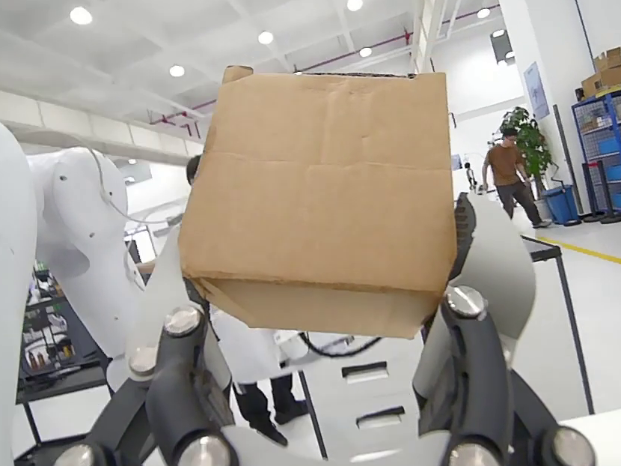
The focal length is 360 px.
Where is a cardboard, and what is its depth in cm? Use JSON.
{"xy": [319, 219], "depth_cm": 10.6}
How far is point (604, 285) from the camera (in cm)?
267.8
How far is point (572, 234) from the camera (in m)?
4.336
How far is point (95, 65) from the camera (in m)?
5.190
